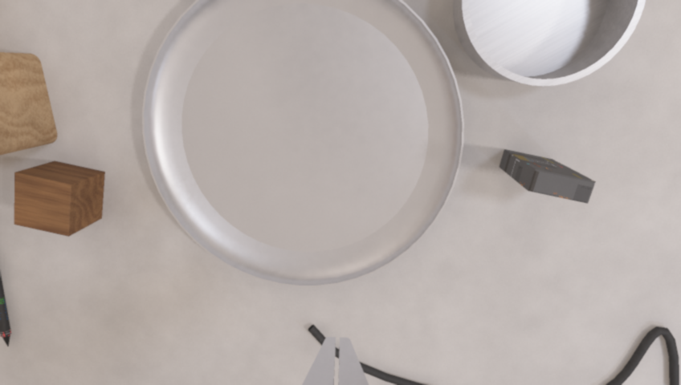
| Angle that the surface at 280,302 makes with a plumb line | 90 degrees |
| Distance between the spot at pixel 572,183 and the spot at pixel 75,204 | 307 mm |
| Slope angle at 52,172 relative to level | 90 degrees |
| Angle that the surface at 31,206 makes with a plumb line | 90 degrees |
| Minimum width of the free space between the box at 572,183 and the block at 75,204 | 279 mm |
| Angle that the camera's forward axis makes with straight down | 15 degrees |
